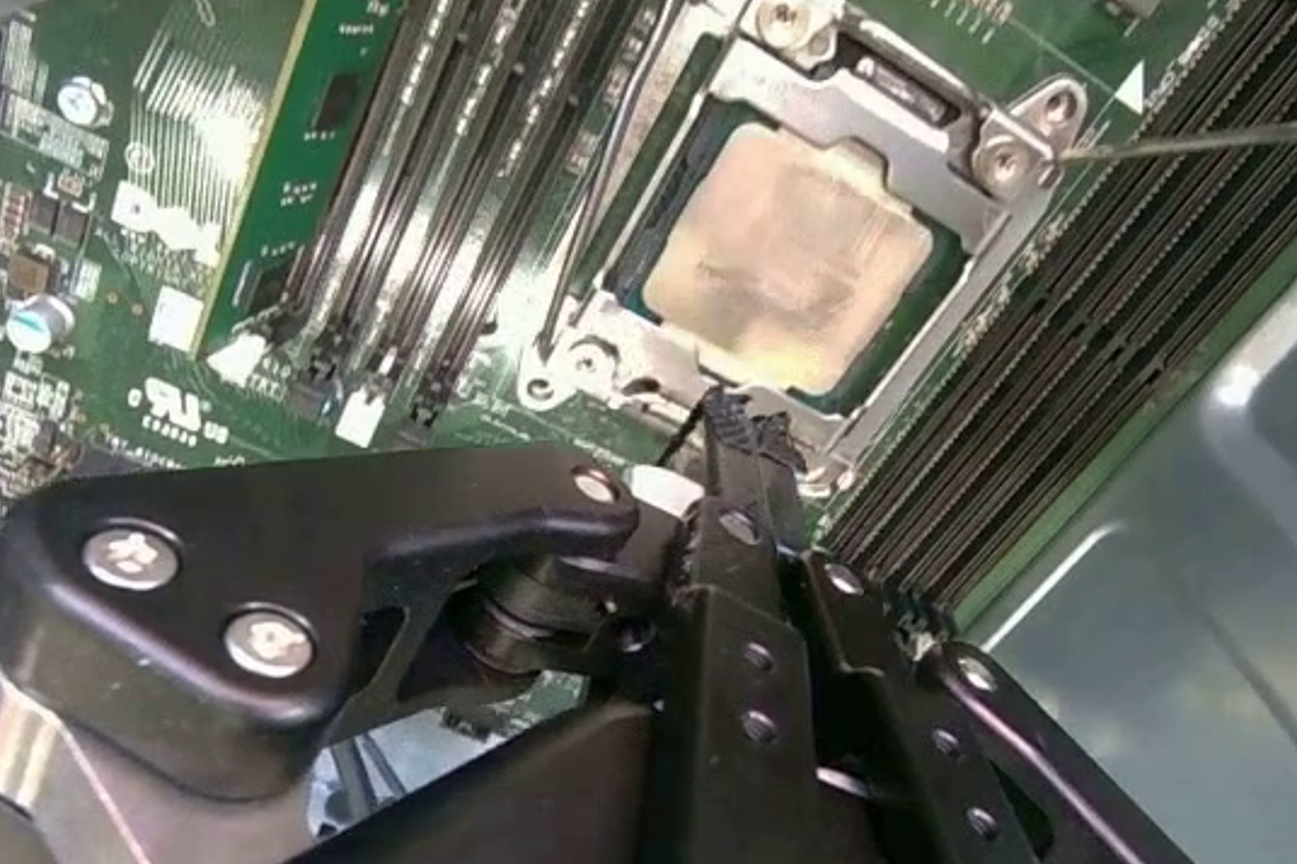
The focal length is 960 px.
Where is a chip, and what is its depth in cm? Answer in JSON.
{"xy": [792, 257], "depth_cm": 17.3}
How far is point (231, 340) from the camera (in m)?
0.16
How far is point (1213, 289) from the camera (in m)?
0.18
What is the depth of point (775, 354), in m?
0.18
